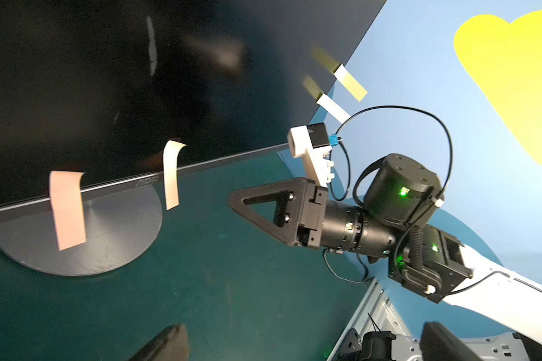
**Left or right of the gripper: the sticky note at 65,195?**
left

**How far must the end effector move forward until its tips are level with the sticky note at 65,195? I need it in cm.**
~10.9 centimetres

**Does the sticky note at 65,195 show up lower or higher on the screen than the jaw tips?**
higher

